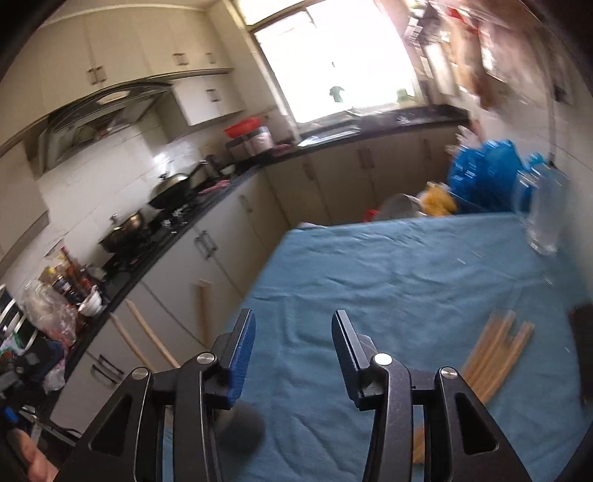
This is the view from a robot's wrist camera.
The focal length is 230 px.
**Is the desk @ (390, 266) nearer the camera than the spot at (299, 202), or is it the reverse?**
The desk @ (390, 266) is closest.

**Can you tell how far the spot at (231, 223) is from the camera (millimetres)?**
About 1261 mm.

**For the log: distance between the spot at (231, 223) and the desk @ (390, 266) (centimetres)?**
About 104.4 cm, straight-line.

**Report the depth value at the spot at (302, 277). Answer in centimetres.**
45.1 cm or so.

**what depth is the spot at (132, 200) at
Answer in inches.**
The depth is 46.7 in.

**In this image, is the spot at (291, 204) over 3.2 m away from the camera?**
No

